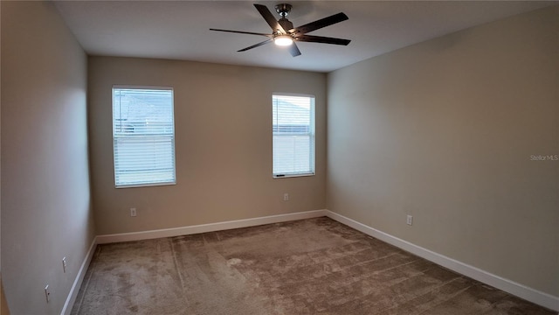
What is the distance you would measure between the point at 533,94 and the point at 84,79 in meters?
4.63

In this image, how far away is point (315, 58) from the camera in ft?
13.4

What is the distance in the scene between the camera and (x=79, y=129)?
3199 mm

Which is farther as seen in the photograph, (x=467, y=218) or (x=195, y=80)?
(x=195, y=80)

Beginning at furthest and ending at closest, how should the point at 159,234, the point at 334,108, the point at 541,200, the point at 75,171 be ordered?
the point at 334,108 > the point at 159,234 > the point at 75,171 > the point at 541,200

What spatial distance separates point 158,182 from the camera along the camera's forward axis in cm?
422

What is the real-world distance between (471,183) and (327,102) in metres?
2.72

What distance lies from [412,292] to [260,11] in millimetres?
2717

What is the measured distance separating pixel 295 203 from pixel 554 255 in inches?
130

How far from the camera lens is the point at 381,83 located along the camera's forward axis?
4.00 meters

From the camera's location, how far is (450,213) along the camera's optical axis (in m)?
3.21

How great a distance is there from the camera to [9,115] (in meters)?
1.55

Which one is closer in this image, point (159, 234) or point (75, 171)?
point (75, 171)

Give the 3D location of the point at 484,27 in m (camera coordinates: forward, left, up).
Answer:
(2.82, -1.95, 1.24)

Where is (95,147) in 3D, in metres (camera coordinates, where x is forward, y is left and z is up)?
(3.87, 2.40, 0.13)

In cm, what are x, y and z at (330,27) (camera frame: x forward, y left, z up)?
(291, -50, 127)

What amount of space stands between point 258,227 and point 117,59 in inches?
121

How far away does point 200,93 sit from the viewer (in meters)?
4.30

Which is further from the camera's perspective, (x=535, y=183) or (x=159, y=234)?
(x=159, y=234)

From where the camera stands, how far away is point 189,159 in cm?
431

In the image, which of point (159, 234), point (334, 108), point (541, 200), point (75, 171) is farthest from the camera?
point (334, 108)

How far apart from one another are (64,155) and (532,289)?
422 centimetres

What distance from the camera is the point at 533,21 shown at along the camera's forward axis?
8.21 feet
